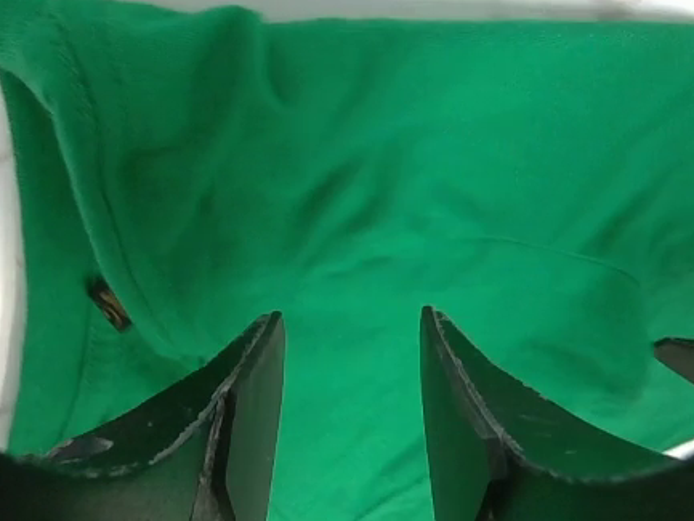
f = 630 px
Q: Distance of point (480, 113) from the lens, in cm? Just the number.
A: 18.7
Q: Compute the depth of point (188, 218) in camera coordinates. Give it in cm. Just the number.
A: 15.5
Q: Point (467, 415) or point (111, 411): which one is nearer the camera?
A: point (467, 415)
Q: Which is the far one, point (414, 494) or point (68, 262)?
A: point (414, 494)
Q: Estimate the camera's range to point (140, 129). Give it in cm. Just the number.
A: 13.3
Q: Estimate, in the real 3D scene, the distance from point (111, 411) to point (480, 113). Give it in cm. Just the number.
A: 13.8
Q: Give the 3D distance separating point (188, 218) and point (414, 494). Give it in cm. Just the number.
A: 20.8
